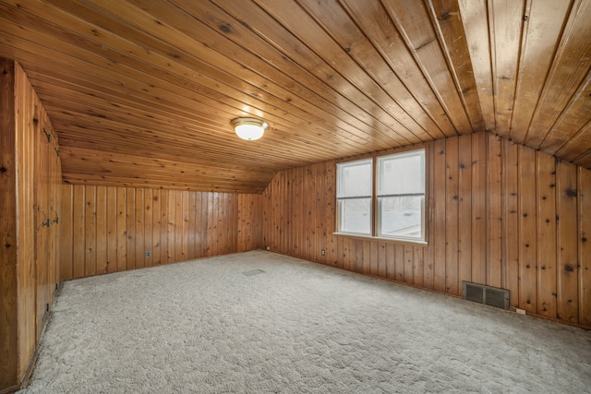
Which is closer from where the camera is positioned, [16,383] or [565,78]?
[565,78]

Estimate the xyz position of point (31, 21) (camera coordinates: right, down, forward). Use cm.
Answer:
(-121, -80, 105)

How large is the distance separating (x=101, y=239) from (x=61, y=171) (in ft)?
3.78

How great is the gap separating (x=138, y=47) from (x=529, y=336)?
355cm

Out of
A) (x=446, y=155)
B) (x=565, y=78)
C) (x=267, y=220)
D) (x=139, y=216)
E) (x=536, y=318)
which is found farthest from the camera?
(x=267, y=220)

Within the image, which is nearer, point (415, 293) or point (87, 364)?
point (87, 364)

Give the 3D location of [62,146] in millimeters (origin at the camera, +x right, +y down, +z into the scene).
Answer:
(-2882, -628, 2842)

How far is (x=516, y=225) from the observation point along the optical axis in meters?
2.46

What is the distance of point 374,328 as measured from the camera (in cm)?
206

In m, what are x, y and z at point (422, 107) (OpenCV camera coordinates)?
(1.10, -0.77, 1.99)

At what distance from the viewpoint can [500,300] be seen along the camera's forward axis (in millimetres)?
2490

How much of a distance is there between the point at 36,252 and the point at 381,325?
9.40ft

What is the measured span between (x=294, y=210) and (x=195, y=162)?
212cm

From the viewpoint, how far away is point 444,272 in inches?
113

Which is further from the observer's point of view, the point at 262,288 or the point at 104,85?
the point at 262,288

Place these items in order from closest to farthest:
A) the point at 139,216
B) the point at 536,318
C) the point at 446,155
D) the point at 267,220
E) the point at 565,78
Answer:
the point at 565,78 → the point at 536,318 → the point at 446,155 → the point at 139,216 → the point at 267,220

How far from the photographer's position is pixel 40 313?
185 centimetres

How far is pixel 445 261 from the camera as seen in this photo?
2.88 metres

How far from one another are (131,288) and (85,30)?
2.97 metres

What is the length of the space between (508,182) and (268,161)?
11.0 feet

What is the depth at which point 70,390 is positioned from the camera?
1.36m

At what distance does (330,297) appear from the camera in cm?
275

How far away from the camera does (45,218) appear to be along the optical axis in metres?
2.06
